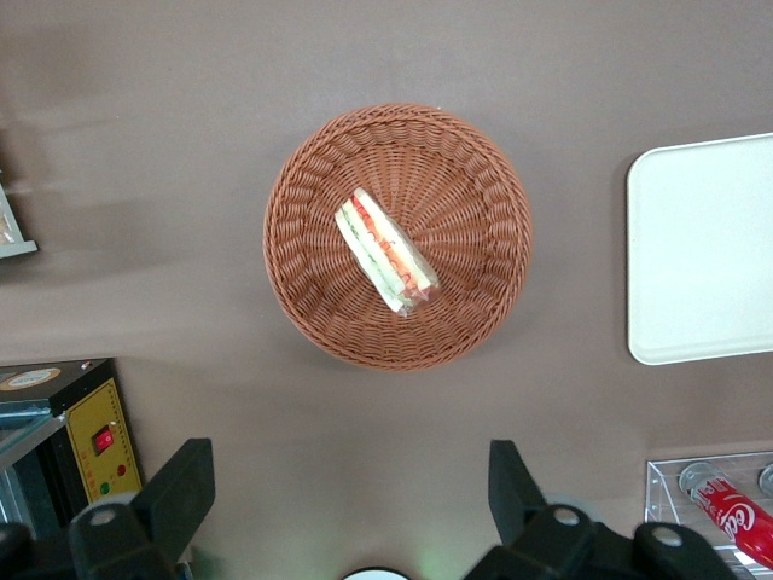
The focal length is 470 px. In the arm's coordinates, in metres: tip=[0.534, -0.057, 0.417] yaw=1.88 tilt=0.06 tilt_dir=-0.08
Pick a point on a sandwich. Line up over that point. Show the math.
Sandwich: pixel (387, 250)
Where the gripper would land: (382, 280)
Error right in the image: about 0.004 m
Error up in the image: about 0.027 m
Image right, in the arm's axes = (cos(yaw), sin(yaw)) = (cos(1.88), sin(1.88)) = (-0.304, 0.953)
Image up, in the arm's axes = (-sin(yaw), cos(yaw)) = (-0.953, -0.304)
Move = error right * image right + error up * image up = 0.004 * (-0.304, 0.953) + 0.027 * (-0.953, -0.304) = (-0.027, -0.004) m
New position = tip + move = (0.534, -0.057) + (-0.027, -0.004) = (0.507, -0.061) m
Distance to move = sqrt((-0.027)^2 + (-0.004)^2) = 0.027 m
Lined up to begin with (within 0.02 m)? 0.027 >= 0.02, so no
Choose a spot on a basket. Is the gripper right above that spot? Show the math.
Basket: pixel (489, 284)
Where the gripper would land: (382, 280)
Error right in the image: about 0.121 m
Error up in the image: about -0.022 m
Image right, in the arm's axes = (cos(yaw), sin(yaw)) = (cos(1.88), sin(1.88)) = (-0.304, 0.953)
Image up, in the arm's axes = (-sin(yaw), cos(yaw)) = (-0.953, -0.304)
Move = error right * image right + error up * image up = 0.121 * (-0.304, 0.953) + (-0.022) * (-0.953, -0.304) = (-0.016, 0.122) m
New position = tip + move = (0.534, -0.057) + (-0.016, 0.122) = (0.518, 0.065) m
Distance to move = sqrt((-0.016)^2 + 0.122^2) = 0.123 m
Lined up (within 0.02 m)? 0.123 >= 0.02, so no
